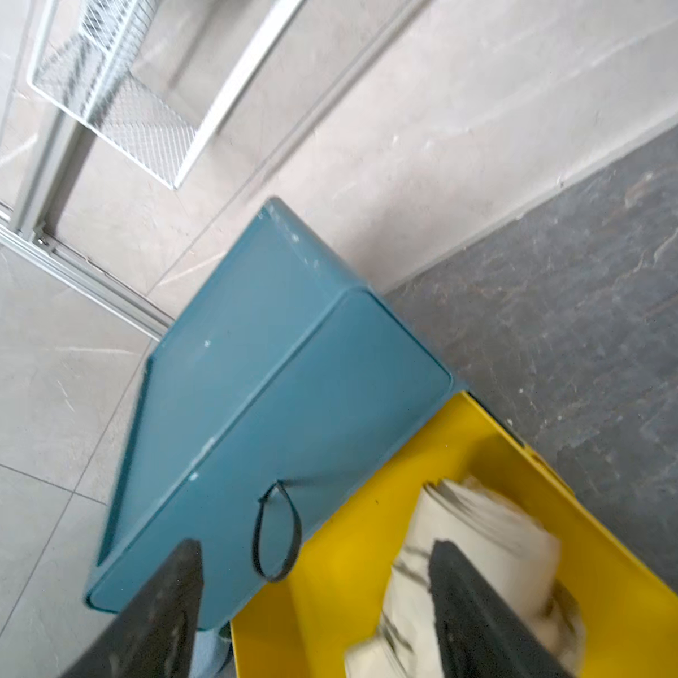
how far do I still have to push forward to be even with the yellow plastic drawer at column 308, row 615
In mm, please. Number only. 88
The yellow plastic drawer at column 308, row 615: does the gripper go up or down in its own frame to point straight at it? down
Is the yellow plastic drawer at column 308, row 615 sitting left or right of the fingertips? left
